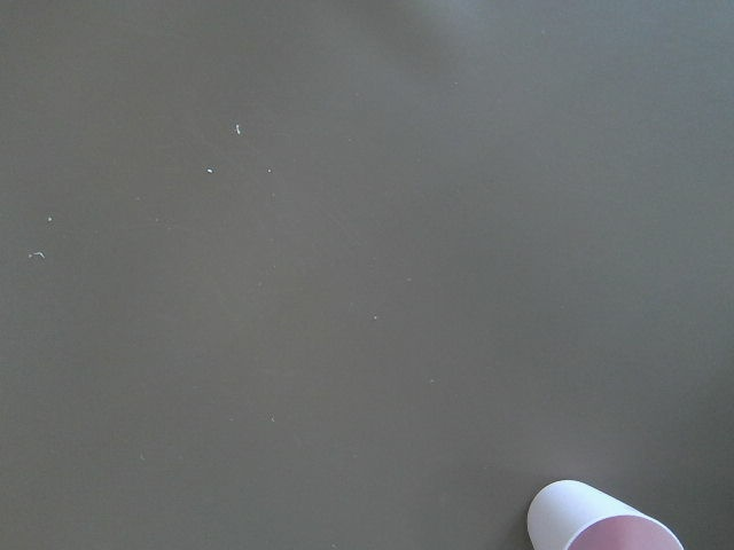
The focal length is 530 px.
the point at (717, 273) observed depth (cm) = 38.1
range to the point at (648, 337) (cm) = 37.9
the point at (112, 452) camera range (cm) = 37.3
